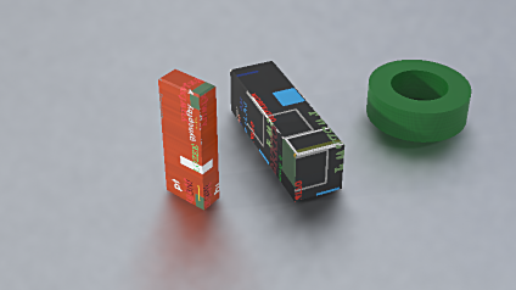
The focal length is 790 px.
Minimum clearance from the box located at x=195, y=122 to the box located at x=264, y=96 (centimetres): 3.3 cm
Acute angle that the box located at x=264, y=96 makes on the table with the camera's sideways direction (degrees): 67 degrees
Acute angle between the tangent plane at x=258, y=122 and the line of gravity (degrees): 0 degrees
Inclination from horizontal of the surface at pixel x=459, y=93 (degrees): 0 degrees
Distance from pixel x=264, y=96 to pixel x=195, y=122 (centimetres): 6.9 cm
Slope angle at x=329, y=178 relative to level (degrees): 90 degrees
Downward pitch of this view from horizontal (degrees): 37 degrees
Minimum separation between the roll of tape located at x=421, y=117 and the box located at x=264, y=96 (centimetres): 4.3 cm
